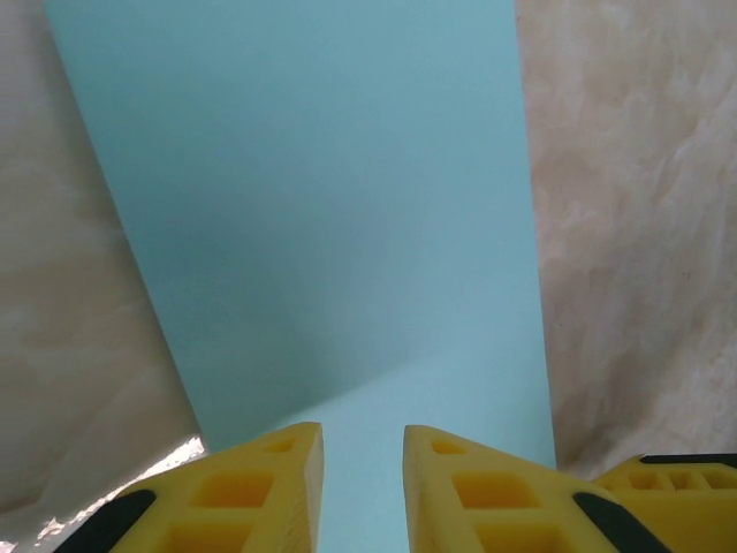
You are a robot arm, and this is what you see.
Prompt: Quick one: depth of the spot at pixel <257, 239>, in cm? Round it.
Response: 10 cm

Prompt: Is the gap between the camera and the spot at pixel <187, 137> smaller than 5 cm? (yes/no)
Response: no

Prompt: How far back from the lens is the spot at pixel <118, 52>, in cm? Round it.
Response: 8 cm

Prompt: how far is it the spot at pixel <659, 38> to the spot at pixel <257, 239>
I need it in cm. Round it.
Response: 19 cm

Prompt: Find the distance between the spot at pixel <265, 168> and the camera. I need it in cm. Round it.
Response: 10 cm

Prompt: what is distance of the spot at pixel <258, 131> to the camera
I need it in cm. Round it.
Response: 10 cm

